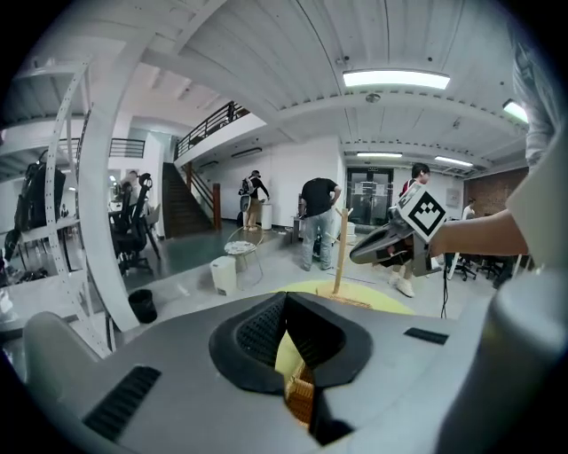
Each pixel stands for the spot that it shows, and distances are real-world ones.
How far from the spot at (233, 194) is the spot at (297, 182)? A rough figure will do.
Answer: 2.5 m
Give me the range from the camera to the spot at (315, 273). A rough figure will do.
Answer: Roughly 2.1 m.
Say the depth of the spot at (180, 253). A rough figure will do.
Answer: It's about 1.8 m away.
